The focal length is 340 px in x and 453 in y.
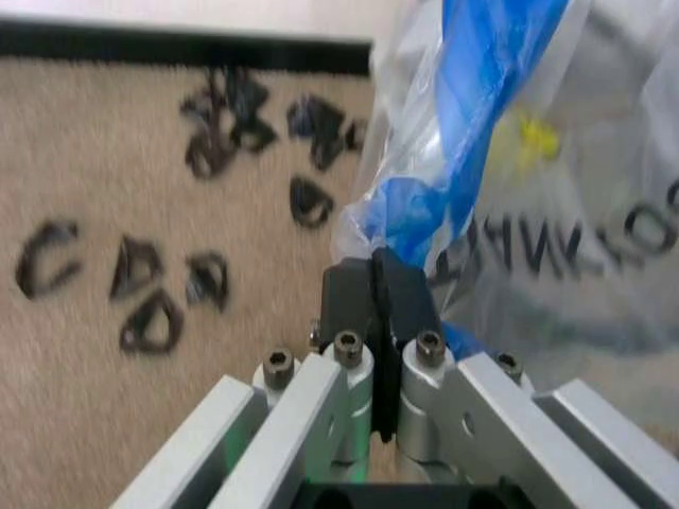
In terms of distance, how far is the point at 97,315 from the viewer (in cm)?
38.4

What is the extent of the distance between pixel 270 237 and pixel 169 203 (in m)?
0.135

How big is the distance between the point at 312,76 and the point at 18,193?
0.409 meters

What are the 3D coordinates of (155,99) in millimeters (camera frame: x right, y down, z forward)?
(-267, -172, 499)

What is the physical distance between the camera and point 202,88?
51.5 centimetres

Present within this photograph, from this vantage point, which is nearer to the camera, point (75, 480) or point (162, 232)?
point (75, 480)

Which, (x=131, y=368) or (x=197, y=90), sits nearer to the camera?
(x=131, y=368)

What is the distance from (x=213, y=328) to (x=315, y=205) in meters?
0.178

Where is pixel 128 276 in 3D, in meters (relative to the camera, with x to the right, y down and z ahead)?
(-0.248, 0.018, 0.405)

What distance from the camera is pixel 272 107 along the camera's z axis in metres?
0.520

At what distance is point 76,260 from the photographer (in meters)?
0.403

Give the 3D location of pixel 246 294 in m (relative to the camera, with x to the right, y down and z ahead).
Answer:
(-0.111, 0.035, 0.417)

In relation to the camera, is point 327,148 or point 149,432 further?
point 327,148

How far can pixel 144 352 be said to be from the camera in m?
0.377

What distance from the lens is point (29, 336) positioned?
0.366 meters

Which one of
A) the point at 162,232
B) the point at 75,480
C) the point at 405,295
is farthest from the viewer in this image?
the point at 162,232

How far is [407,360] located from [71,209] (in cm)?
49.1

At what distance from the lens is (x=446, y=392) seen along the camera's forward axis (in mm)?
78

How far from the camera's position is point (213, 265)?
1.390ft

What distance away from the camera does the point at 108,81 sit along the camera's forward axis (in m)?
0.499

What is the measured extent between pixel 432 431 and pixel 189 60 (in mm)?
559

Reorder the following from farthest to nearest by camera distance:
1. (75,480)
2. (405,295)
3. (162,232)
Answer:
1. (162,232)
2. (75,480)
3. (405,295)

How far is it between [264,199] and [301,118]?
0.123 m
